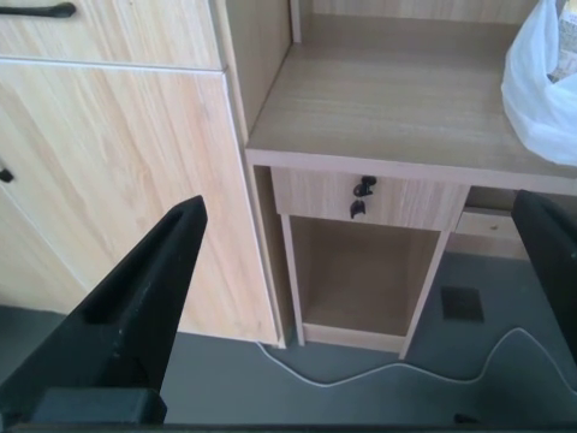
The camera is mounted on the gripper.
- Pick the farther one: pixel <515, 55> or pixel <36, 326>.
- pixel <36, 326>
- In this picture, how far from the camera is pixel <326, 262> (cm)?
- 99.6 cm
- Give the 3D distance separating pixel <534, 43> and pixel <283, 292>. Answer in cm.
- 60.9 cm
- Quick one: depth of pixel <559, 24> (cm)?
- 50.3 cm
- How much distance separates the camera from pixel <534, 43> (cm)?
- 45.6 cm
